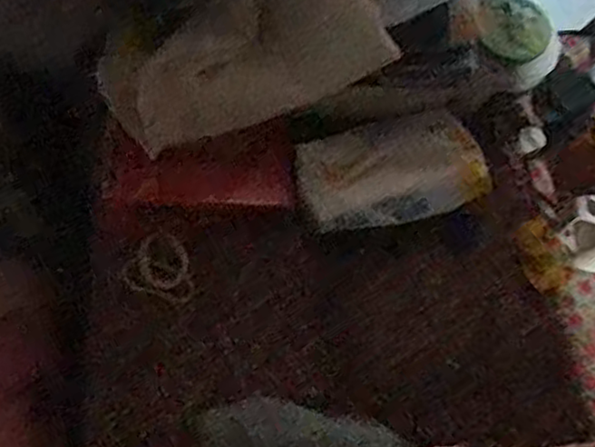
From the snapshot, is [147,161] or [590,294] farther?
[590,294]

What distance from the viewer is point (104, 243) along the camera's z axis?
652mm

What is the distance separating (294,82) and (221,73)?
0.232 feet

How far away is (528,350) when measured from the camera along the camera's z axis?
71.0cm

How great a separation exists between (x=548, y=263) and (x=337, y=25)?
0.319 m

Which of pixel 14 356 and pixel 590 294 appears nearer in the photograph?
pixel 14 356

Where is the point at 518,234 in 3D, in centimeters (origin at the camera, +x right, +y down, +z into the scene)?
(21.7, 1.1, 74.0)

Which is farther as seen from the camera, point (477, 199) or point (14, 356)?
point (477, 199)

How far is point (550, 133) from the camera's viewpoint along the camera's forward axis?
2.584 ft

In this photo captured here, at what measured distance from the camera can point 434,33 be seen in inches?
26.66

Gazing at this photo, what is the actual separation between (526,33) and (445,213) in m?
0.188

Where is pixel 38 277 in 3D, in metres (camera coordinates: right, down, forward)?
(-0.254, 0.053, 0.657)

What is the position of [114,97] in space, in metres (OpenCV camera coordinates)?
(-0.177, -0.123, 0.659)

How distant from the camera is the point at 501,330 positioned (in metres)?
0.709

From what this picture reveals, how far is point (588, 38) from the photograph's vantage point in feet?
2.823

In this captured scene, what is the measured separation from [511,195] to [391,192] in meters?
0.136

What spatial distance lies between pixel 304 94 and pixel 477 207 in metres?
0.206

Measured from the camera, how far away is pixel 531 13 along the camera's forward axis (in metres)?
0.708

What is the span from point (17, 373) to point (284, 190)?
12.34 inches

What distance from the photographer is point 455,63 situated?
0.691 m

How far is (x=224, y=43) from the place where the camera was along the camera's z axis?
2.184 feet
